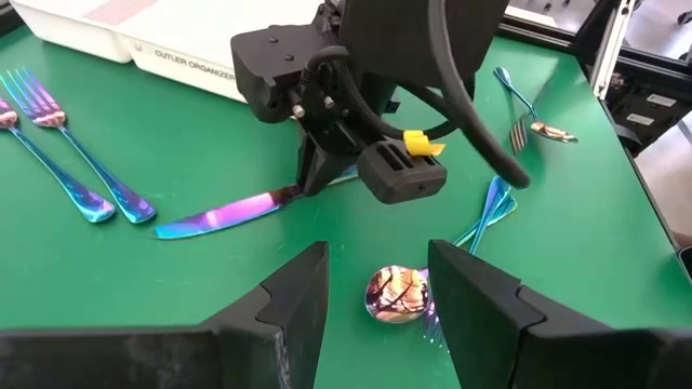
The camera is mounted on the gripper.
<question>Camera view: the pink spoon @ (x=399, y=294) left or right of the gripper?</question>
<answer>Right.</answer>
<question>how far are the fingertips from the blade @ (x=211, y=219)?</question>
<answer>21.3 centimetres.</answer>
<question>How much farther forward along the gripper's axis is the pink spoon @ (x=399, y=294) than the fingertips?</question>
<answer>11.5 centimetres.</answer>
